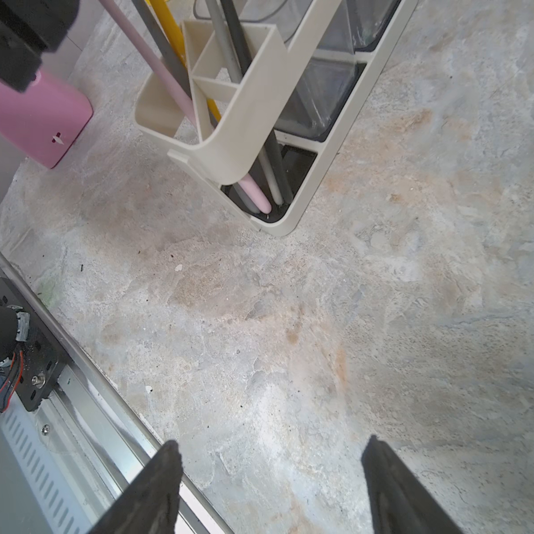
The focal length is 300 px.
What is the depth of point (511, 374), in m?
0.175
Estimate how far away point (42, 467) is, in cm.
31.9
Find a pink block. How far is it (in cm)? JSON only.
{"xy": [42, 117], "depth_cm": 41.6}
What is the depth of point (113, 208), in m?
0.375
